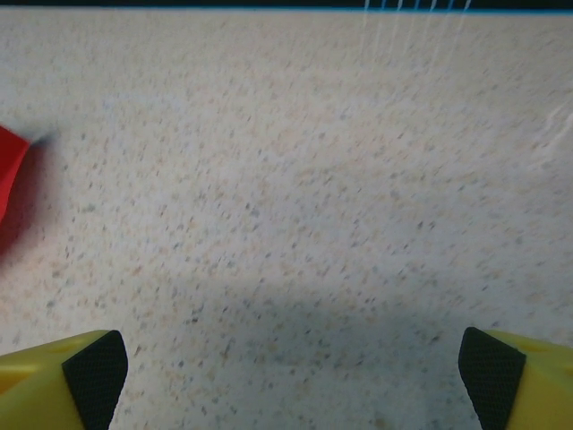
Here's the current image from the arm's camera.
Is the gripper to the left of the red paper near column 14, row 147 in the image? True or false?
false
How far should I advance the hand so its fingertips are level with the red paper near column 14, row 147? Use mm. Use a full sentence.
Along where the gripper points, the separation between its tips and the red paper near column 14, row 147 is 156 mm.
